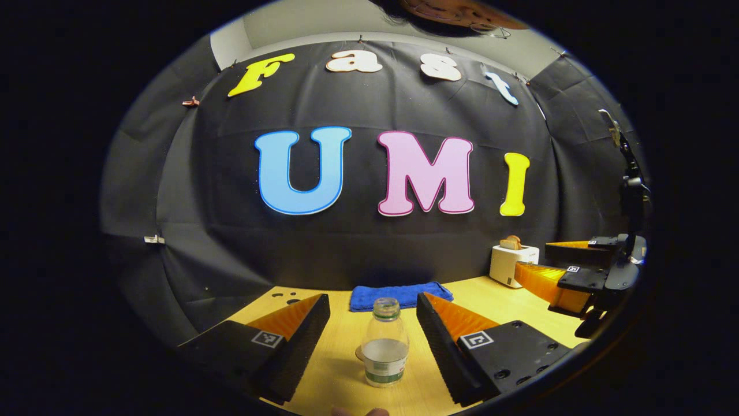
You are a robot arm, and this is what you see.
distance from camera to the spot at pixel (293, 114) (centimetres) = 52.3
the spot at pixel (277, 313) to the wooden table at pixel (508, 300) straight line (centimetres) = 65.2
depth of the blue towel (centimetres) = 56.1
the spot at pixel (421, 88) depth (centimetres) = 55.9
